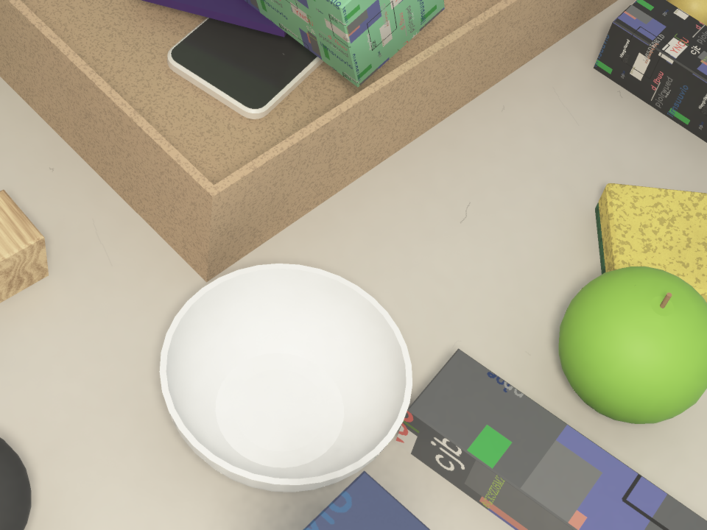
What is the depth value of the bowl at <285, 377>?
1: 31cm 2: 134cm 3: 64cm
3
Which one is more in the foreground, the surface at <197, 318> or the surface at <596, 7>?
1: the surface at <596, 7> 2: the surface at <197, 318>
2
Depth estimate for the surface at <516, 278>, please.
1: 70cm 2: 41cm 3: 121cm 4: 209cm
1
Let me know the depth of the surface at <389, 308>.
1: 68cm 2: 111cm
1
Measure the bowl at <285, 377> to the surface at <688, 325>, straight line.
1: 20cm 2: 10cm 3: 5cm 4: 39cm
1
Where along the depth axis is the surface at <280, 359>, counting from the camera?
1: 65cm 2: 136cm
1
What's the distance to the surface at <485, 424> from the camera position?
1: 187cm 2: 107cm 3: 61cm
3
